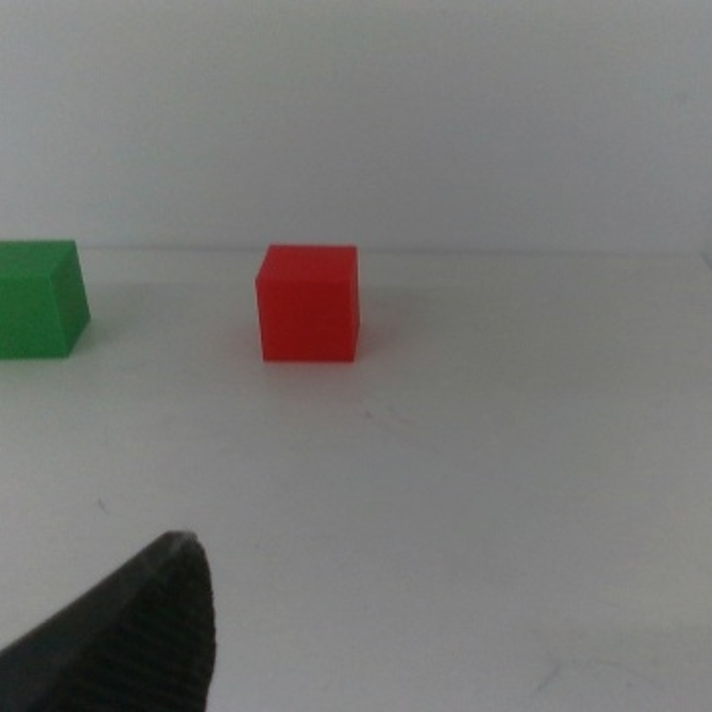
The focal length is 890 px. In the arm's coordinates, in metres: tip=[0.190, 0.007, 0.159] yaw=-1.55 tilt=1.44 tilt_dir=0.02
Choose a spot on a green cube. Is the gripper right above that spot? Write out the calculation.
Green cube: pixel (18, 289)
Where the gripper would land: below the picture
Gap right in the picture: about -0.229 m
Gap up in the picture: about 0.352 m
Picture right, in the arm's axes = (cos(yaw), sin(yaw)) = (cos(-1.55), sin(-1.55)) = (0.021, -1.000)
Picture up, in the arm's axes = (-sin(yaw), cos(yaw)) = (1.000, 0.021)
Move = gap right * picture right + gap up * picture up = -0.229 * (0.021, -1.000) + 0.352 * (1.000, 0.021) = (0.347, 0.236) m
New position = tip + move = (0.190, 0.007) + (0.347, 0.236) = (0.537, 0.243) m
Length of the move = sqrt(0.347^2 + 0.236^2) = 0.420 m
Lined up (within 0.02 m)? 0.420 >= 0.02, so no
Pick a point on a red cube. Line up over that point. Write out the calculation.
Red cube: pixel (305, 283)
Where the gripper would land: below the picture
Gap right in the picture: about -0.074 m
Gap up in the picture: about 0.346 m
Picture right, in the arm's axes = (cos(yaw), sin(yaw)) = (cos(-1.55), sin(-1.55)) = (0.021, -1.000)
Picture up, in the arm's axes = (-sin(yaw), cos(yaw)) = (1.000, 0.021)
Move = gap right * picture right + gap up * picture up = -0.074 * (0.021, -1.000) + 0.346 * (1.000, 0.021) = (0.344, 0.081) m
New position = tip + move = (0.190, 0.007) + (0.344, 0.081) = (0.534, 0.088) m
Length of the move = sqrt(0.344^2 + 0.081^2) = 0.353 m
Lined up already (within 0.02 m)? 0.353 >= 0.02, so no
